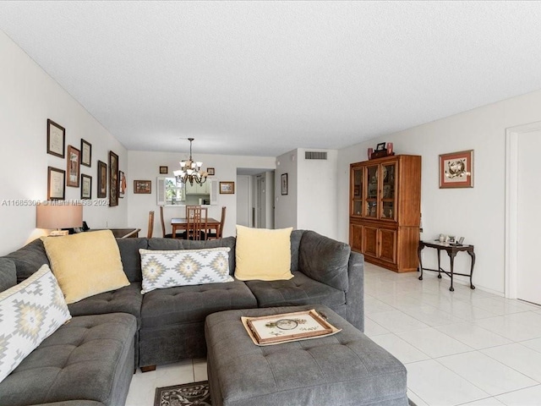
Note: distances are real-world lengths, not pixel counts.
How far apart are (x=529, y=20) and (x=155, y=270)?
305cm

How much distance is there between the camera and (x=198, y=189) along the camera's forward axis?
760 centimetres

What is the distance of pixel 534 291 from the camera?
11.1ft

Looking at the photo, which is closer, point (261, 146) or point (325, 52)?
point (325, 52)

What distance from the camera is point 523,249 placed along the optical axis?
3.49 meters

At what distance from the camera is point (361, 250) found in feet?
18.7

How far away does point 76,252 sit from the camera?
2.10 meters

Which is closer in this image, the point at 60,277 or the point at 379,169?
the point at 60,277

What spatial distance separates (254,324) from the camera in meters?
1.70

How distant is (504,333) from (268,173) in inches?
274

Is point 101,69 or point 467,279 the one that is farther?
point 467,279

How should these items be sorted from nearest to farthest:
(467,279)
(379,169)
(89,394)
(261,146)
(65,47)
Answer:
(89,394) → (65,47) → (467,279) → (379,169) → (261,146)

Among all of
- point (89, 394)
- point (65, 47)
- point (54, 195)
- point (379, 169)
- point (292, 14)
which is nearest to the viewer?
point (89, 394)

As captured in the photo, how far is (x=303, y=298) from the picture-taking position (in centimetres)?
234

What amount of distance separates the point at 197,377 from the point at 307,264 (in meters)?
1.28

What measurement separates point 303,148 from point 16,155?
527 centimetres

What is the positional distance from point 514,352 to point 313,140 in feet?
14.7

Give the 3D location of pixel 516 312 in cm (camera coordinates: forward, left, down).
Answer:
(309, -246, 110)

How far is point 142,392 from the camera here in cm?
180

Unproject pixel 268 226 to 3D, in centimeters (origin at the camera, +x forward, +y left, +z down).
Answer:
(892, 6, 67)

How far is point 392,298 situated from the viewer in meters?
3.52

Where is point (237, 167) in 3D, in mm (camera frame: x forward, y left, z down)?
(7855, 851, -916)

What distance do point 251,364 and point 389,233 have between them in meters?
4.08
